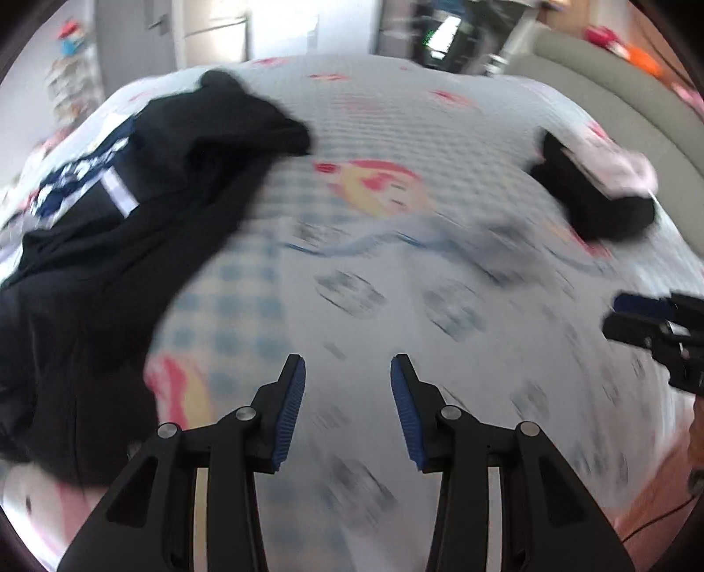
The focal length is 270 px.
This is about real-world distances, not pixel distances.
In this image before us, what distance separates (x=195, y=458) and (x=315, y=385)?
0.086m

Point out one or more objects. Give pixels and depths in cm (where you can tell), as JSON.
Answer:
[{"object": "checked bedspread", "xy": [396, 110], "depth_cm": 45.7}, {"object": "grey headboard", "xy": [616, 88]}, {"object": "pale printed garment", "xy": [396, 299], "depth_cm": 18.8}]

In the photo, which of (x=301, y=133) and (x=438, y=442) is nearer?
(x=438, y=442)

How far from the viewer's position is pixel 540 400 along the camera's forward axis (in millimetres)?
147

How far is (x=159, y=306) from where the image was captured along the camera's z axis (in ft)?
0.526

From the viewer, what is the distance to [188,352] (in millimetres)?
141

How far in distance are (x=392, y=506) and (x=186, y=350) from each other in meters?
0.147

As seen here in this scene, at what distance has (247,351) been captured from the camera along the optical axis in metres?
0.151

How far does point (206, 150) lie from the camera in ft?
0.734

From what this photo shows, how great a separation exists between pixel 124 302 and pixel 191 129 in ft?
0.574

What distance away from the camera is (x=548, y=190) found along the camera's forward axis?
1.162ft

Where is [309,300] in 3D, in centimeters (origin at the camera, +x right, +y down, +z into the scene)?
(-2.4, 0.6, 17.6)

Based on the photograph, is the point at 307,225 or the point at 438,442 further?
the point at 307,225

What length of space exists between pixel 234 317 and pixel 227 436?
10.7cm

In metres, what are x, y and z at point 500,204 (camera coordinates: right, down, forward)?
(0.201, -0.113, 0.299)

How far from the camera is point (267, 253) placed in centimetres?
19.6

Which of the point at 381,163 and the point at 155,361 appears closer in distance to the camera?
the point at 155,361

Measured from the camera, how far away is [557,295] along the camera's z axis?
20.9 centimetres
